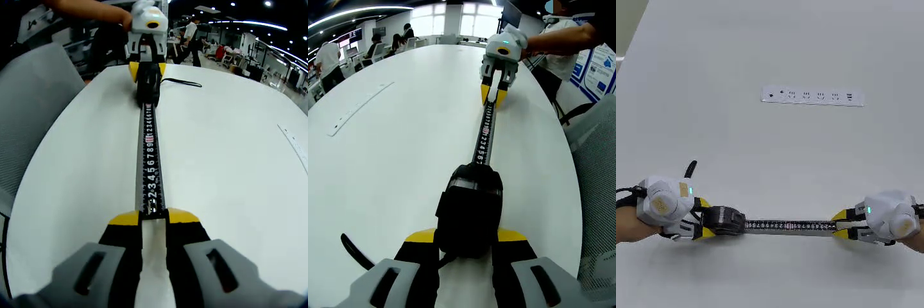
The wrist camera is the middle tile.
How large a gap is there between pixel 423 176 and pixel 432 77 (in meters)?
0.380

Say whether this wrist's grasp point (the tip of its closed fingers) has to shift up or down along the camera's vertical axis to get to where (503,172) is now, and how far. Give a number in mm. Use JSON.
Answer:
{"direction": "up", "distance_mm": 40}

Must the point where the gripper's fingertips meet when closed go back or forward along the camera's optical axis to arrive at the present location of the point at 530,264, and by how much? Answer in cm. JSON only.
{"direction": "back", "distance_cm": 6.3}

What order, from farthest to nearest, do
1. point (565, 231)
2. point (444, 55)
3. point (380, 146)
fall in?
point (444, 55) > point (380, 146) > point (565, 231)

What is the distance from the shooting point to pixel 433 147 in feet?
0.708

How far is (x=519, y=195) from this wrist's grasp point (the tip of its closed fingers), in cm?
8.8

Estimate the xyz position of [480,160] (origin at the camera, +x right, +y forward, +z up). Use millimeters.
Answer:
(27, 195, -10)

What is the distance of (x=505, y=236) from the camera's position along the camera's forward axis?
0.083 m

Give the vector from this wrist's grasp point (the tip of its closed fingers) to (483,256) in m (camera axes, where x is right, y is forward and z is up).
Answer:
(0.010, 0.010, -0.049)

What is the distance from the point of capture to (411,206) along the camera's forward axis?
0.155 metres

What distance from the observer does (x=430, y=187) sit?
0.567ft

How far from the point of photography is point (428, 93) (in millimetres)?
335

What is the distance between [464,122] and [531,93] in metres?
0.309

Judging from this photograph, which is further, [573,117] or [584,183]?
[573,117]

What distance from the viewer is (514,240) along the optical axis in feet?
0.249

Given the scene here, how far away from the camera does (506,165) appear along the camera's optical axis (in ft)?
0.654

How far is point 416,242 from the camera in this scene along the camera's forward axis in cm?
7.9

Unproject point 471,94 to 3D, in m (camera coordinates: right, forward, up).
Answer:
(0.024, 0.336, 0.158)

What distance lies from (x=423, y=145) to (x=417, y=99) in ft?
0.547

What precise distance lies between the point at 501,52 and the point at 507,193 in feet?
0.890

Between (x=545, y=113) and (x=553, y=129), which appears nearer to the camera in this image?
(x=553, y=129)

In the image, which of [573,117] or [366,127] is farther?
[573,117]

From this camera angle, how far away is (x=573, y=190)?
0.172 m

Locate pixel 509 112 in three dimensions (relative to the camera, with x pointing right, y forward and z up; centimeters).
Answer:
(10.9, 29.5, 10.0)

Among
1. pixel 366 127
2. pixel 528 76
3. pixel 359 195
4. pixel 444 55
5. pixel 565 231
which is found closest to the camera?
pixel 565 231

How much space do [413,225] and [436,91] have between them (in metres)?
0.326

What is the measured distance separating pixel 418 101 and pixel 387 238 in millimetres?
293
